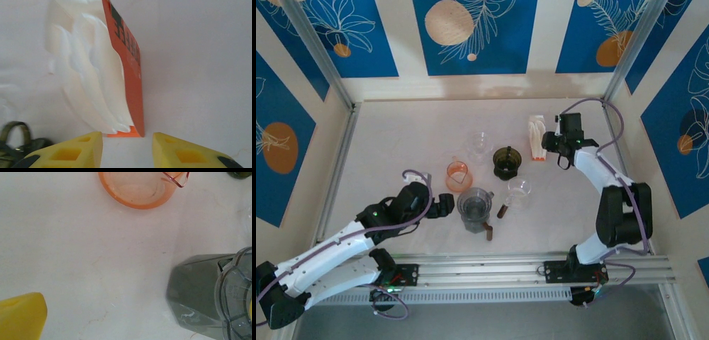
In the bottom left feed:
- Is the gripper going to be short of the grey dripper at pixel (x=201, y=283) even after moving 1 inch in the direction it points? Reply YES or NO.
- YES
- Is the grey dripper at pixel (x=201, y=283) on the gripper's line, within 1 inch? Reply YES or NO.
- NO
